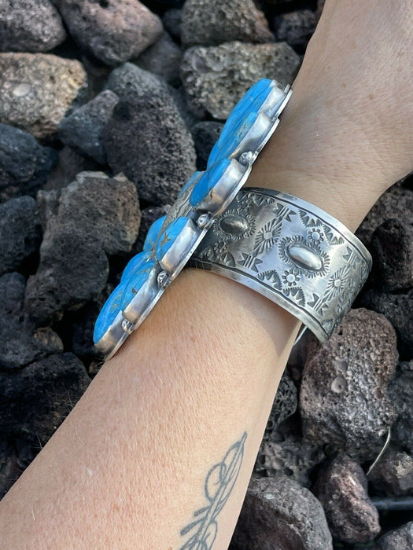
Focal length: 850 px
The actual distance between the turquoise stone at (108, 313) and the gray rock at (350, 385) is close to one hundred seventeen millimetres.
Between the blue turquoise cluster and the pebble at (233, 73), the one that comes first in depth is the blue turquoise cluster.
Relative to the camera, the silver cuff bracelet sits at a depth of two hundred eighty-seven millimetres.
